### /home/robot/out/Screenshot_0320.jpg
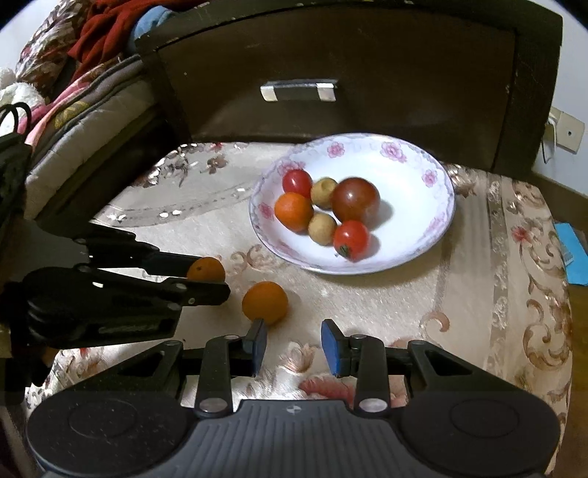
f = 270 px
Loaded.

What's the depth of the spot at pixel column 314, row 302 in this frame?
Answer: about 20.7 cm
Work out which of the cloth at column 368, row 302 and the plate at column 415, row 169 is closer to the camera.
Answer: the cloth
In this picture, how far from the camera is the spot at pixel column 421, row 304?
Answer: about 18.4 cm
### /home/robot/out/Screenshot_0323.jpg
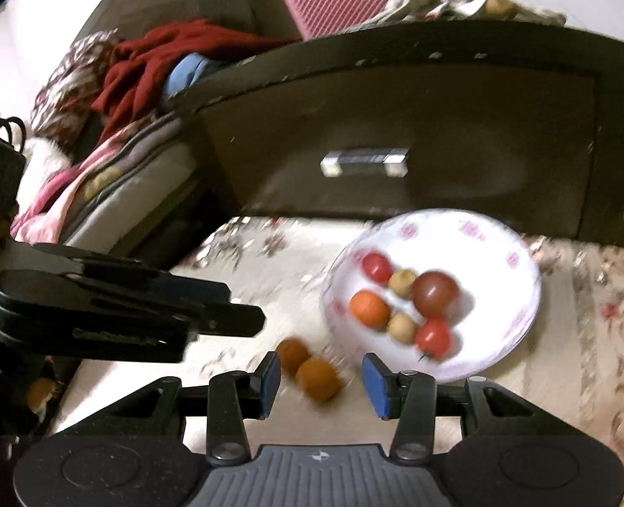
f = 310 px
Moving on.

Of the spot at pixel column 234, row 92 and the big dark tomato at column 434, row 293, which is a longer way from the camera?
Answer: the spot at pixel column 234, row 92
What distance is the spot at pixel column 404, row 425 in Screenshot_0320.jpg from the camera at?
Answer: about 4.7 cm
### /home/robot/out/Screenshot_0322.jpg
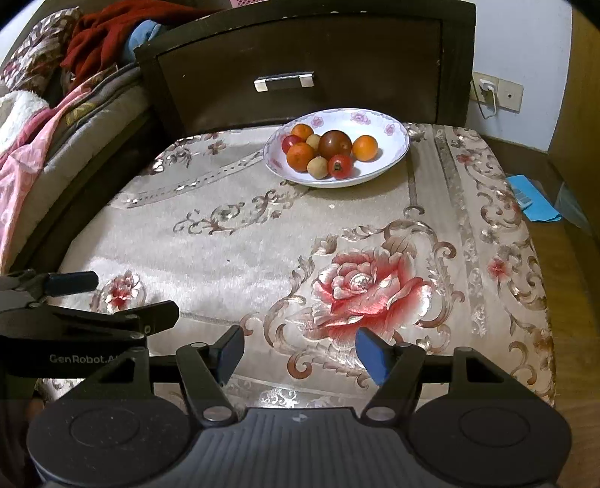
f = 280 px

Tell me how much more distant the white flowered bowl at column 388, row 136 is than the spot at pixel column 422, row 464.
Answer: about 28.8 cm
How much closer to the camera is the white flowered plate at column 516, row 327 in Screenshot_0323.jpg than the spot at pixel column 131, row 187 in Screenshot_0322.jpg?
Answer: 21.5 cm
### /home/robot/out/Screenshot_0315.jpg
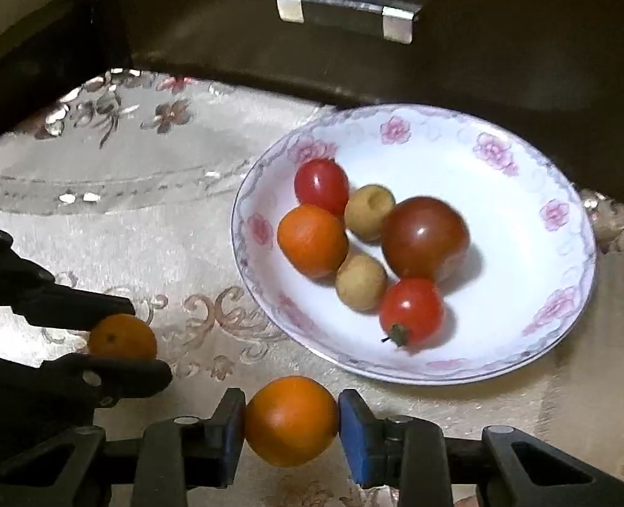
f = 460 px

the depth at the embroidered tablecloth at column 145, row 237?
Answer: about 26.2 cm
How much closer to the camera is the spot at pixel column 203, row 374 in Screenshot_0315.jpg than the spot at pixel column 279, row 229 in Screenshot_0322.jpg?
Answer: 8.4 cm
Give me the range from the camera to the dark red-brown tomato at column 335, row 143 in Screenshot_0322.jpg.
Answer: about 29.9 cm
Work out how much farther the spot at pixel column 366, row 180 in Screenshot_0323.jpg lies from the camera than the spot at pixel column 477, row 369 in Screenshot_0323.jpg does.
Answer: about 17.1 cm
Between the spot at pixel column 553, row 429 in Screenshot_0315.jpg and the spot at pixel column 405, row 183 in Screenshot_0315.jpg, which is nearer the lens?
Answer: the spot at pixel column 553, row 429 in Screenshot_0315.jpg
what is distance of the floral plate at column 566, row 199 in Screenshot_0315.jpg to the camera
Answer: about 22.0 cm
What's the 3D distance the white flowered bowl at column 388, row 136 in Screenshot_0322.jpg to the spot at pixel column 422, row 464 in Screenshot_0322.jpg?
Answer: about 36.6 cm
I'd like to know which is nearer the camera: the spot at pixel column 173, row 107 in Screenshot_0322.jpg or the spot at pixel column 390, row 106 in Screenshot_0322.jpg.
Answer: the spot at pixel column 390, row 106 in Screenshot_0322.jpg
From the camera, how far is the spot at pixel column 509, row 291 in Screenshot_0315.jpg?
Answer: about 21.3 cm
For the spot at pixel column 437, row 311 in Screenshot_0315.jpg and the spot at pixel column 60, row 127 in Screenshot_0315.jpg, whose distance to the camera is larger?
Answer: the spot at pixel column 60, row 127 in Screenshot_0315.jpg
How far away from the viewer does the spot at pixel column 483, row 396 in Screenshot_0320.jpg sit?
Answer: about 5.0 cm
